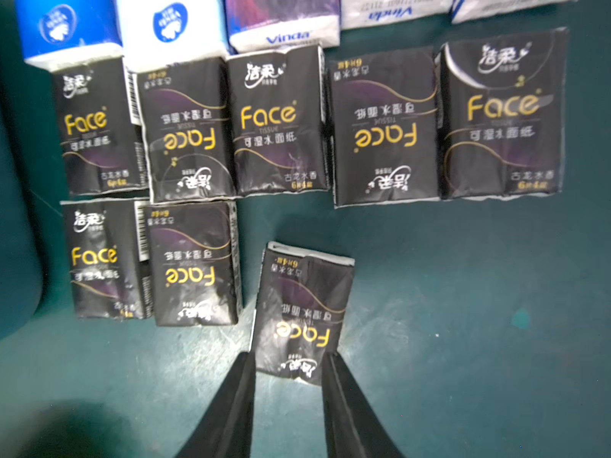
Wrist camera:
What's the fingertip-to-target distance if the target is the single black pack? A rough figure will do.
4 cm
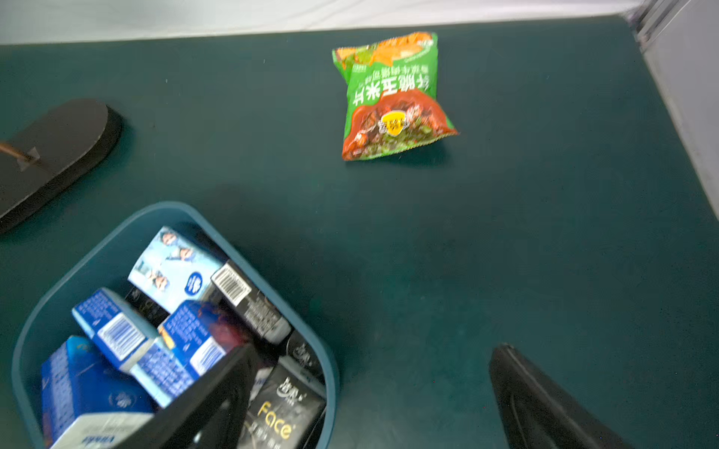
What's the fingertip-to-target distance if the target is the tissues? A rough figure will do.
21 cm
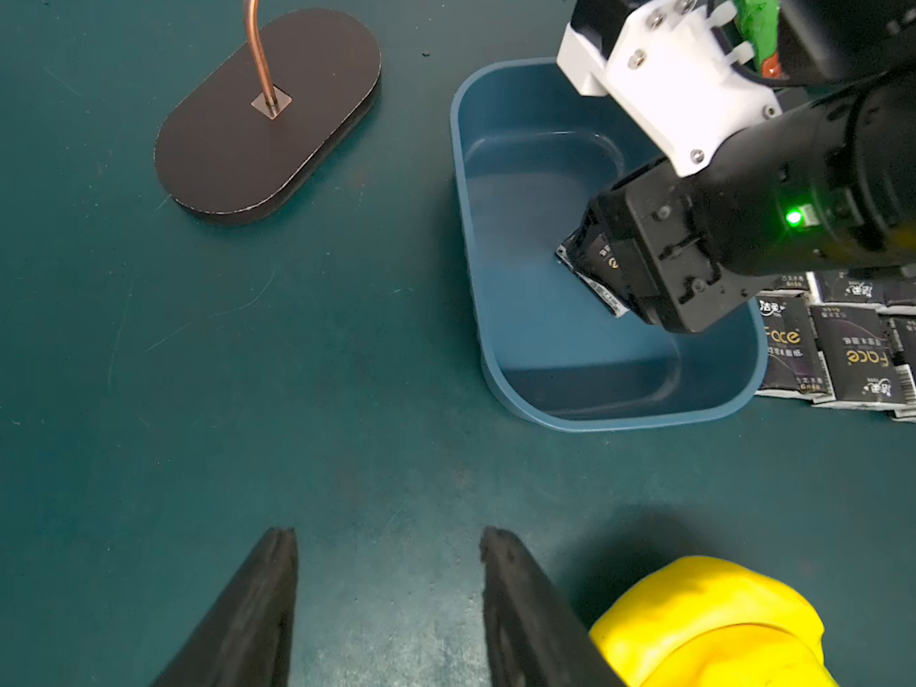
What's the fingertip-to-target distance if the target is the bananas near (712, 630)? A rough figure will do.
22 cm
